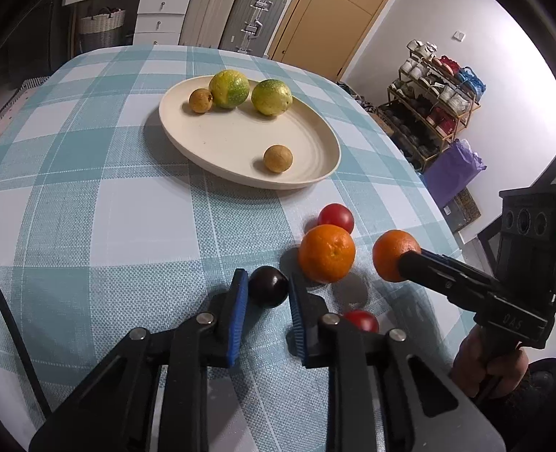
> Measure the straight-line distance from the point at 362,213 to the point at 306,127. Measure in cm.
It's about 13.2 centimetres.
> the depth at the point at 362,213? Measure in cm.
Its depth is about 23.0 centimetres.
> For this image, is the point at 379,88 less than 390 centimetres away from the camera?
Yes
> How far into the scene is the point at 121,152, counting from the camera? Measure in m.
Approximately 0.150 metres.
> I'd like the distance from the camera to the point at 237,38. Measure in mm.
The depth is 1115 millimetres.
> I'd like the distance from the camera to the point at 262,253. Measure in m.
Maybe 0.157 metres.
